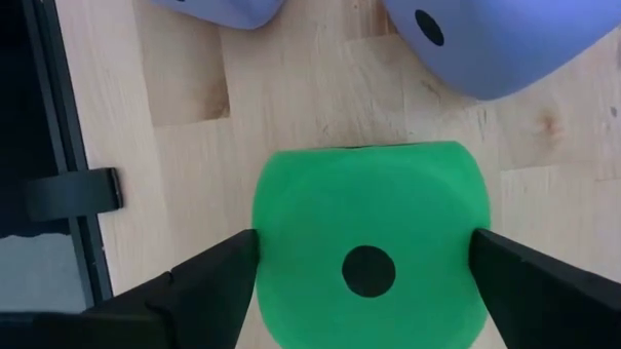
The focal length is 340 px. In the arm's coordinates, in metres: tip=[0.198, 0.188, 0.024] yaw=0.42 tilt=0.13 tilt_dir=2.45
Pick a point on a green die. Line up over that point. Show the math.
Green die: at (370, 251)
Going straight down, the gripper lands at: (362, 245)
Error right in the picture: about 0.002 m
Error up in the picture: about 0.000 m
Picture right, in the arm's axes = (cos(yaw), sin(yaw)) = (cos(0.42), sin(0.42)) = (0.913, 0.408)
Picture up, in the arm's axes = (-sin(yaw), cos(yaw)) = (-0.408, 0.913)
Move = error right * picture right + error up * picture up = 0.002 * (0.913, 0.408) + 0.000 * (-0.408, 0.913) = (0.002, 0.001) m
Target = tip + move = (0.198, 0.188) + (0.002, 0.001) = (0.200, 0.189) m
Length of the move = sqrt(0.002^2 + 0.001^2) = 0.002 m
Lined up already (within 0.02 m)? 0.002 < 0.02, so yes
